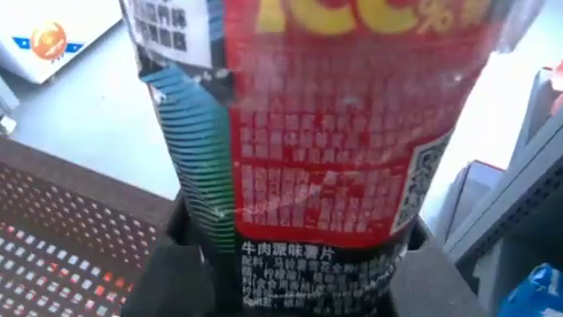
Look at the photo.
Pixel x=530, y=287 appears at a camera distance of 18.9 inches.
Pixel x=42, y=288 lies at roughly 9.9 inches from the camera.
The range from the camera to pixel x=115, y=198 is 8.5 inches.
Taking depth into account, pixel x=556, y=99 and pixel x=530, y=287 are 19.3 inches apart.
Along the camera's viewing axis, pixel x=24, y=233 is 10.8 inches out.
